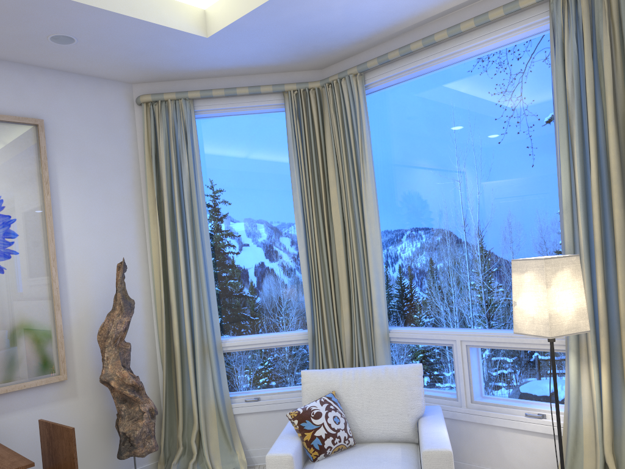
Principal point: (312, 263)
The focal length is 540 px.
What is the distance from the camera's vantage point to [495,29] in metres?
2.66

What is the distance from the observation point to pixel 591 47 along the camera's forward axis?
2303mm

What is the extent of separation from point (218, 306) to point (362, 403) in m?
1.29

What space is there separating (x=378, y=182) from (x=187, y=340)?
1535mm

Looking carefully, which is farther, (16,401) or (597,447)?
(16,401)

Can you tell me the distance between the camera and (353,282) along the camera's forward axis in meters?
3.36

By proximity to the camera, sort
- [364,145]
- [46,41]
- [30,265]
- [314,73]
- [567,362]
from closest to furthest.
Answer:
1. [567,362]
2. [46,41]
3. [30,265]
4. [364,145]
5. [314,73]

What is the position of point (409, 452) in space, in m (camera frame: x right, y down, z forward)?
(0.45, 0.88, 2.51)

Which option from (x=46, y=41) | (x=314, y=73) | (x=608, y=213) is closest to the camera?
(x=608, y=213)

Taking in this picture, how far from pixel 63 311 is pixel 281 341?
4.29 ft

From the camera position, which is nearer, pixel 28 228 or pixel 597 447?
pixel 597 447

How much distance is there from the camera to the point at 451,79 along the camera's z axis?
9.67ft

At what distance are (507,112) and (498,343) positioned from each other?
1181 mm

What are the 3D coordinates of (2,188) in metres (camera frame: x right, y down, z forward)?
(-1.64, -0.40, 2.87)

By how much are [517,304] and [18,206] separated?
2.58 m

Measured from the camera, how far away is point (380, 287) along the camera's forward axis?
3.25m

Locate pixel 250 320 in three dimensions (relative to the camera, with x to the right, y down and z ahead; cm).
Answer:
(-41, 38, 356)

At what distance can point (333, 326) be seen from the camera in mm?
3451

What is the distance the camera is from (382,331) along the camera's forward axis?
128 inches

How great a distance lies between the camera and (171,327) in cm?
341

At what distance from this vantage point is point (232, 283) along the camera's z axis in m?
3.55

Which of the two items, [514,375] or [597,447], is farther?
[514,375]

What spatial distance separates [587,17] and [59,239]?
9.42 feet
